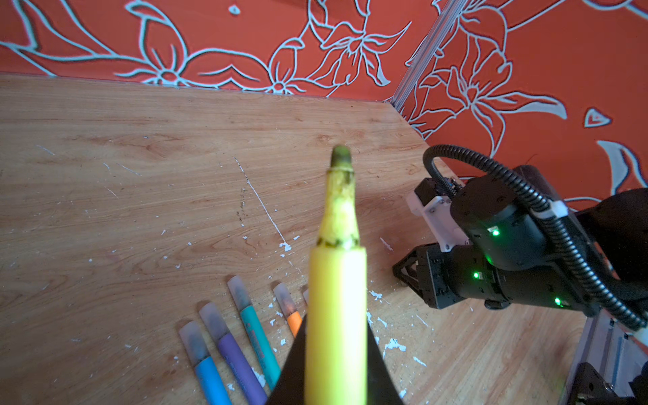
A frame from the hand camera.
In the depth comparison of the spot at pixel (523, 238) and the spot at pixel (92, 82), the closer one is the spot at pixel (523, 238).
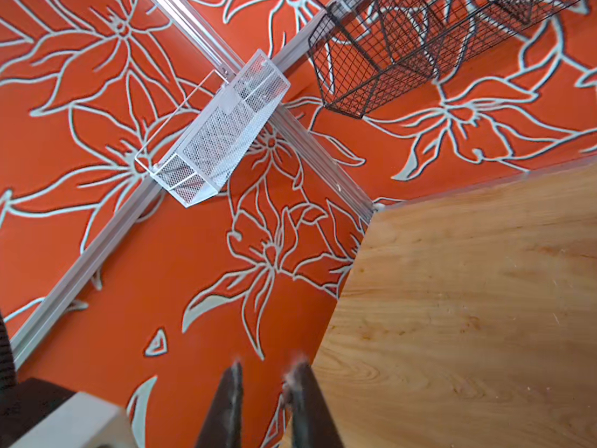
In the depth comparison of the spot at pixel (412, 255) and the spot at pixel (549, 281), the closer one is the spot at pixel (549, 281).
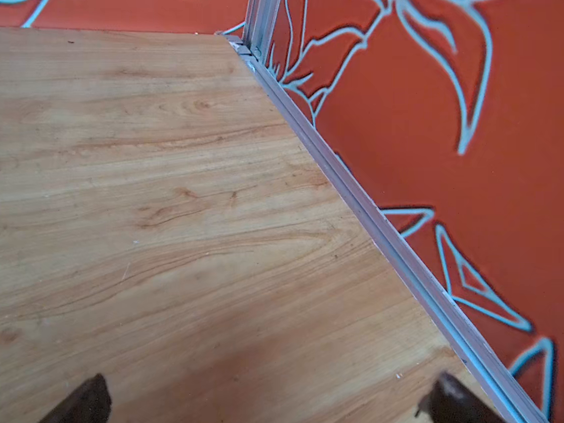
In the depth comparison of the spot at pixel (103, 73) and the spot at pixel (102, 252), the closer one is the spot at pixel (102, 252).
